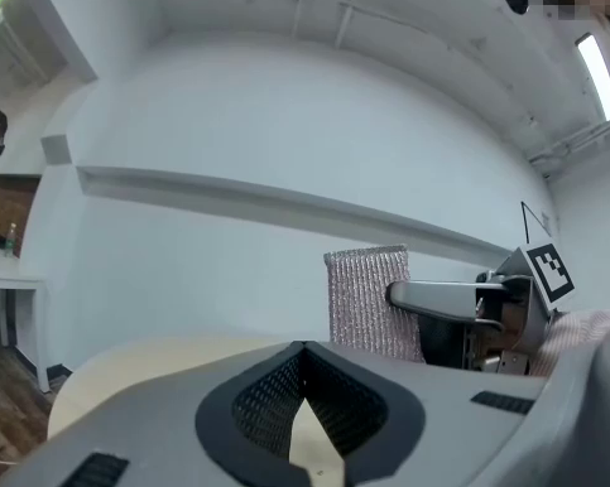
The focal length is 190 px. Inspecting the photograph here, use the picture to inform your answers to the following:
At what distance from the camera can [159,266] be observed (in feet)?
2.944

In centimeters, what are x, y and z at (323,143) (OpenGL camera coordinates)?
(10.7, 57.9, -102.1)

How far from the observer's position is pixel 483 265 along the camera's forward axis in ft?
4.037

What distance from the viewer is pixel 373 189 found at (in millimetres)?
1008

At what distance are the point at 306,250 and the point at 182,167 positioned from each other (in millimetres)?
807

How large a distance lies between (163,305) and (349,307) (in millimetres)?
1090

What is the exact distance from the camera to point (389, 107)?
3.935ft

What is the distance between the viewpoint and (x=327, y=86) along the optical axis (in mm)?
1139

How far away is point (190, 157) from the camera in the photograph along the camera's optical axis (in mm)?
893

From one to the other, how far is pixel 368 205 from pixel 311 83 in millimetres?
980

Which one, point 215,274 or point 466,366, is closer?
point 466,366

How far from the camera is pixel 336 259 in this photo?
0.189 meters

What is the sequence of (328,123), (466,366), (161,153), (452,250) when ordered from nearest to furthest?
(466,366) → (161,153) → (328,123) → (452,250)

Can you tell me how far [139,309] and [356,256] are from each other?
1208 millimetres

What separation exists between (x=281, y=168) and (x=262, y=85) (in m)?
0.708

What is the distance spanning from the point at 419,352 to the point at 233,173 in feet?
3.300

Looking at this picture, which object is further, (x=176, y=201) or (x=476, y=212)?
(x=476, y=212)

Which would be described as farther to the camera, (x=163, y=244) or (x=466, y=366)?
(x=163, y=244)

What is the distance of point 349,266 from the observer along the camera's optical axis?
184mm

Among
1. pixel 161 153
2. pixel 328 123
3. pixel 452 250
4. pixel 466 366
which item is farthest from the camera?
pixel 452 250

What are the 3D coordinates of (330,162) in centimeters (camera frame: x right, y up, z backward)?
(13.8, 45.1, -100.0)

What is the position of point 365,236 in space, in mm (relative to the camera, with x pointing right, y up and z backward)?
(360, 42, -1102)

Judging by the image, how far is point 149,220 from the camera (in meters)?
0.939
